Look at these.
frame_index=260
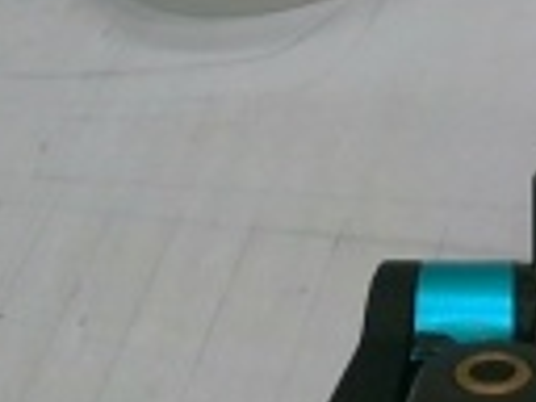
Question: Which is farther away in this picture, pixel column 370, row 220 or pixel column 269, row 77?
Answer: The farther one is pixel column 269, row 77.

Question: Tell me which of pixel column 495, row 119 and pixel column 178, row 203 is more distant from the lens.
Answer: I'd go with pixel column 178, row 203.

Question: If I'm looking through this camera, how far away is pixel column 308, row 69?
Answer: 0.172m from the camera.

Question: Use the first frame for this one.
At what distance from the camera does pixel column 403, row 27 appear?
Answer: 0.160m, roughly.

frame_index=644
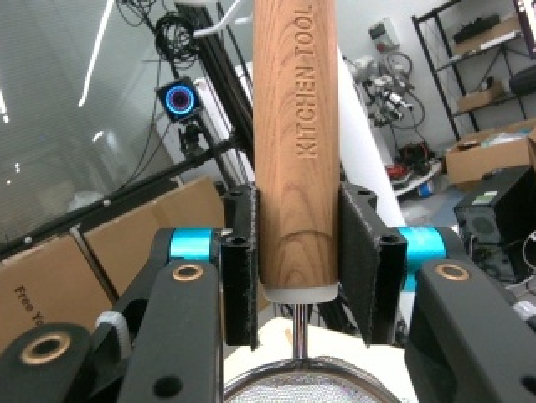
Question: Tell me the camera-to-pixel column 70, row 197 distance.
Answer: Maybe 2.488m.

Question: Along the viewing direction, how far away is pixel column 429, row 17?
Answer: It's roughly 2.584m from the lens.

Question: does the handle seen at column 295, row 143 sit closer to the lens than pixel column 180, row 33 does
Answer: yes

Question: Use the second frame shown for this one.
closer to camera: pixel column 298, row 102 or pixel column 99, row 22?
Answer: Pixel column 298, row 102 is closer to the camera.

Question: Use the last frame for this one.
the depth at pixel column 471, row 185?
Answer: Pixel column 471, row 185 sits about 2.321m away.

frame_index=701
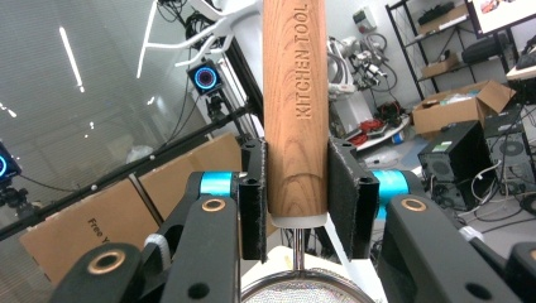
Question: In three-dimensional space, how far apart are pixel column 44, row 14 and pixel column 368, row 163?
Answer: 3.057m

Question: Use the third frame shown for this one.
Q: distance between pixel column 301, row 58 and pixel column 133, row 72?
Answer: They're about 2.902m apart.

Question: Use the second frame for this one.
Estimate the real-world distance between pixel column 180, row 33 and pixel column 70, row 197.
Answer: About 1.693m apart.

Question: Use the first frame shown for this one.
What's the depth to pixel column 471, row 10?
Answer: That's 0.151m.

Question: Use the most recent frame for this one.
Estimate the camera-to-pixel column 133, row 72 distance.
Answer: Close to 2.597m.

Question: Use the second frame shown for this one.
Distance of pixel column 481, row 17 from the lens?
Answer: That's 2.348m.

